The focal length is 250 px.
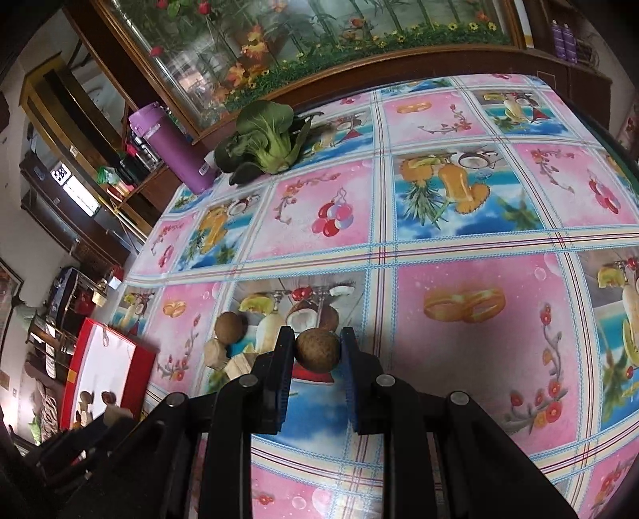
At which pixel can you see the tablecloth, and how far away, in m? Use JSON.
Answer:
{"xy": [459, 248], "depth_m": 0.150}

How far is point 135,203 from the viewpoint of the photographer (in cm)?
161.3

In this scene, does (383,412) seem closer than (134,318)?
Yes

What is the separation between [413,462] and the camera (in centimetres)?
4.3

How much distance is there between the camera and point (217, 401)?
6.5 cm

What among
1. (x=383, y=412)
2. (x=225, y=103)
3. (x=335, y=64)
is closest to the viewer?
(x=383, y=412)

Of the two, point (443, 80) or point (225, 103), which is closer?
point (443, 80)

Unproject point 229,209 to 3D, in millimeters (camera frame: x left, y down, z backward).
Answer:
(124, -85, -325)

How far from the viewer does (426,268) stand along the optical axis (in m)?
0.154

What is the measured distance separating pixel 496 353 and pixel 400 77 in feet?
3.718

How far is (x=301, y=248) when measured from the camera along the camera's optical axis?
21.5 cm

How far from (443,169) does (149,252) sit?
18.55 inches

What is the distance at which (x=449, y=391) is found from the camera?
0.351 ft

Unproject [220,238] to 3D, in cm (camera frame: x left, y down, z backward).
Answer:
(12.0, -3.9, -28.9)

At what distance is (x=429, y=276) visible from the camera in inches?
5.89

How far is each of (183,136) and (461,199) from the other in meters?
0.459

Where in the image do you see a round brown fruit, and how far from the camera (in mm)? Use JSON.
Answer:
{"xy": [318, 351], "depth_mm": 109}

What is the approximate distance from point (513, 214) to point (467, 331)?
10.3 centimetres

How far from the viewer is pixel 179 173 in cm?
39.8
